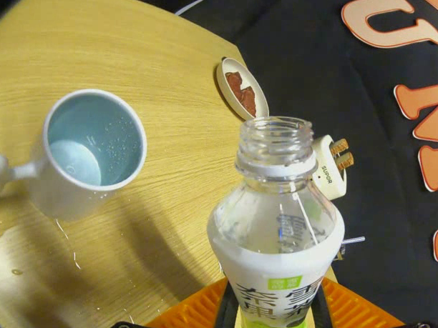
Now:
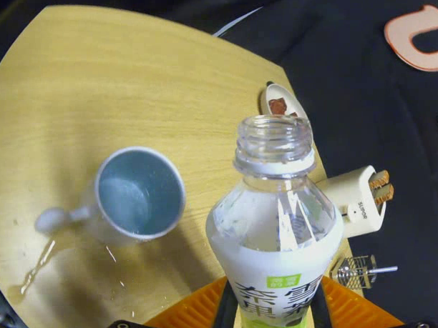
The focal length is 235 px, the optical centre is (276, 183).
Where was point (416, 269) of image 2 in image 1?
[383, 237]
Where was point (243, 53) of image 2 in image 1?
[201, 30]
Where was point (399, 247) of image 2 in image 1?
[363, 214]
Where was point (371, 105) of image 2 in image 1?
[325, 79]
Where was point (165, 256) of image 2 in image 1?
[122, 230]
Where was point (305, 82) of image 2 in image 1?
[259, 58]
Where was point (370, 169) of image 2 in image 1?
[328, 137]
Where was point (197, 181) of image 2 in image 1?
[154, 146]
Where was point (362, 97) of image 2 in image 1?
[316, 71]
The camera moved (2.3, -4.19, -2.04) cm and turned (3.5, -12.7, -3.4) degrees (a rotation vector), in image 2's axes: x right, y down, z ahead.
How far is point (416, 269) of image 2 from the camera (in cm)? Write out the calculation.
In image 1: (383, 237)
Lens distortion: too large to triangulate
Depth ≈ 57.3 cm
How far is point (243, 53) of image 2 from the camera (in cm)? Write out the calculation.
In image 1: (201, 30)
Lens distortion: too large to triangulate
Depth ≈ 57.8 cm
